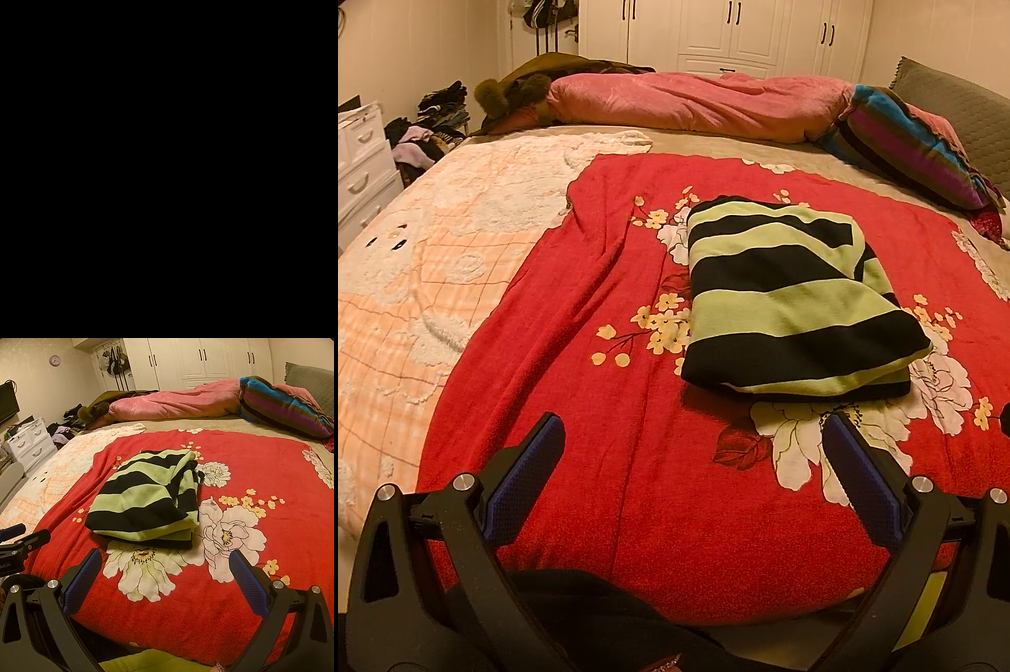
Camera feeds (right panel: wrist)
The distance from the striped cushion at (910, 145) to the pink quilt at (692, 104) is 60.4 cm.
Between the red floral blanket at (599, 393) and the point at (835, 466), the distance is 18.6 cm.
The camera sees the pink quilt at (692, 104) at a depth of 69.8 cm.
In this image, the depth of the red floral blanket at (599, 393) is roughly 24.2 cm.
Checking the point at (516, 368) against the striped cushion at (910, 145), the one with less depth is the point at (516, 368).
